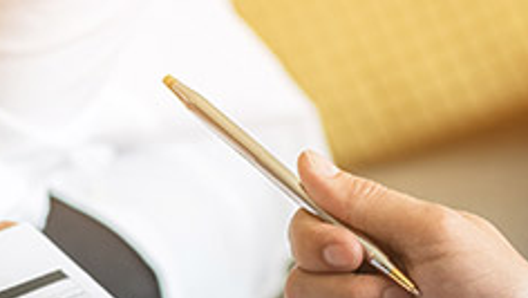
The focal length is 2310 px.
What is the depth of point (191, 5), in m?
1.44
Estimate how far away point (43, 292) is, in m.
1.08
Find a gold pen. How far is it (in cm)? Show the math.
Position in the image: (280, 175)
Endpoints: (166, 77), (417, 292)
Size in the image = √((417 - 166)² + (292 - 77)²) = 330 px
Real size ≈ 14.6 cm
Distance from the camera = focal length × real size / size in the image = 2310 × 14.6 / 330 = 102.2 cm
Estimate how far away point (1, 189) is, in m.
1.29
